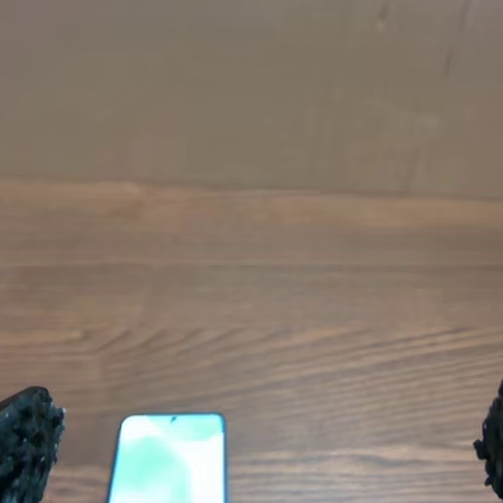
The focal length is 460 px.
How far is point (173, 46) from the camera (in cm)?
50.2
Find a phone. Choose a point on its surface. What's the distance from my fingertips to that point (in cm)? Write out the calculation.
Where the fingertips would meet: pixel (274, 413), depth ~ 9.5 cm
Phone: pixel (169, 456), depth ~ 31.0 cm
Ahead = object depth - fingertip depth = 31.0 - 9.5 = 21.5 cm
Right of the fingertips ~ -7.4 cm
Down from the fingertips ~ 10.6 cm
Total distance = sqrt(ahead**2 + right**2 + down**2) = sqrt(21.5**2 + (-7.4)**2 + 10.6**2) = 25.1 cm
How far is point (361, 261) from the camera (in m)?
0.524
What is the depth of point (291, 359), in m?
0.399
